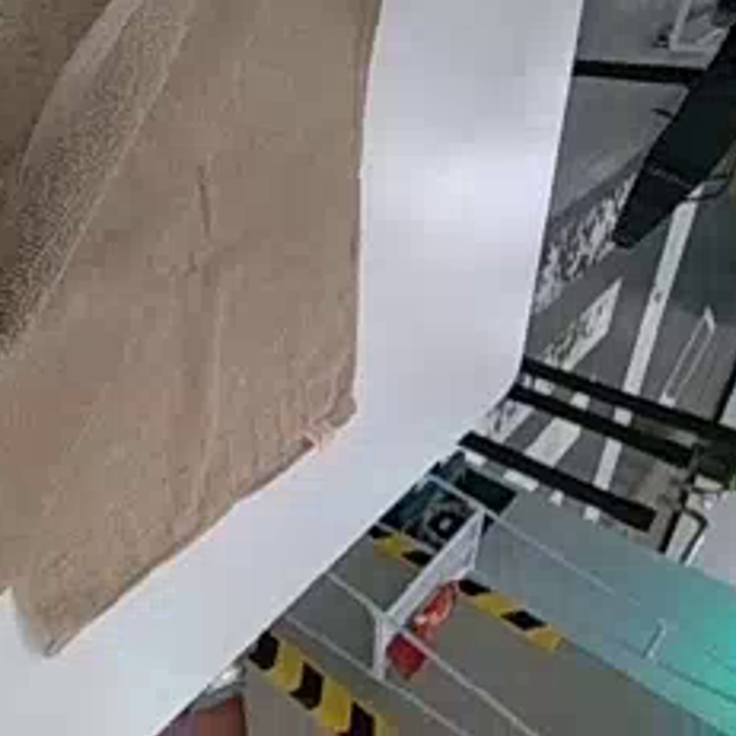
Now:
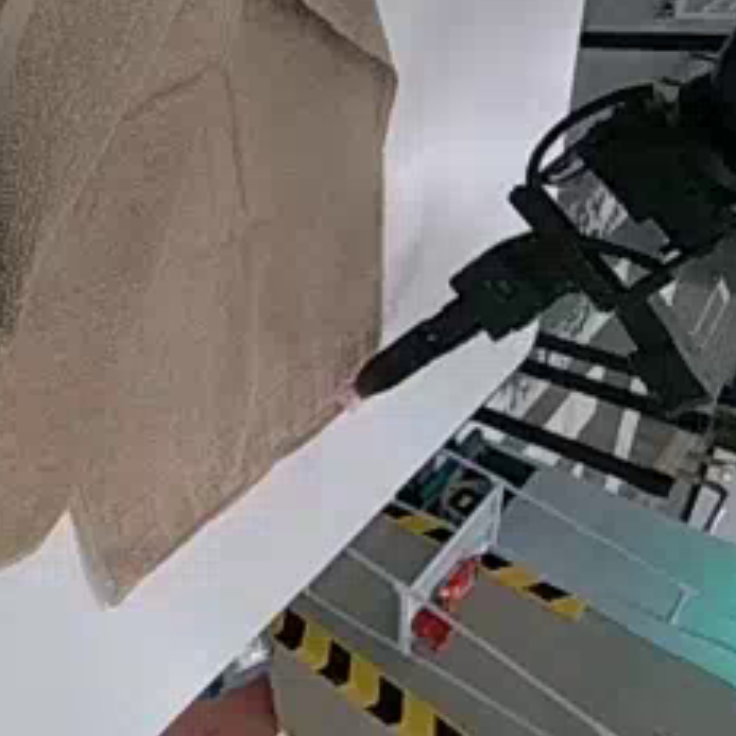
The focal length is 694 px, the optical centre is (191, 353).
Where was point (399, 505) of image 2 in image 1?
[381, 527]
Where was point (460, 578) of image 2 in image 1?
[438, 603]
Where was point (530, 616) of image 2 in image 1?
[506, 645]
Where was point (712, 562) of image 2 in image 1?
[689, 596]
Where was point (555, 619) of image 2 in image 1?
[531, 649]
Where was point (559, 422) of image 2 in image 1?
[540, 448]
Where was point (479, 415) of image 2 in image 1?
[467, 439]
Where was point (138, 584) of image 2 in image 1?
[75, 637]
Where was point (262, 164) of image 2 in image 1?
[226, 189]
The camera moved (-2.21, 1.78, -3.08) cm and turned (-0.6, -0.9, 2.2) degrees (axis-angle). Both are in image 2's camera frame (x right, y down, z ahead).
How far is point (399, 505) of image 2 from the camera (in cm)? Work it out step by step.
Match in image 1: (381, 527)
Lens distortion: small
Without the rotation = (381, 527) rotated by (0.6, 0.9, -2.2) degrees = (399, 512)
Disparity in y = 512 - 505 = 7 px, too small to triangulate
Depth by eye: about 263.6 cm
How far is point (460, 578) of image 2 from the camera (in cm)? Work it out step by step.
Match in image 1: (438, 603)
Lens distortion: small
Without the rotation = (438, 603) rotated by (0.6, 0.9, -2.2) degrees = (459, 586)
Disparity in y = 586 - 578 = 8 px, too small to triangulate
Depth by eye: about 210.0 cm
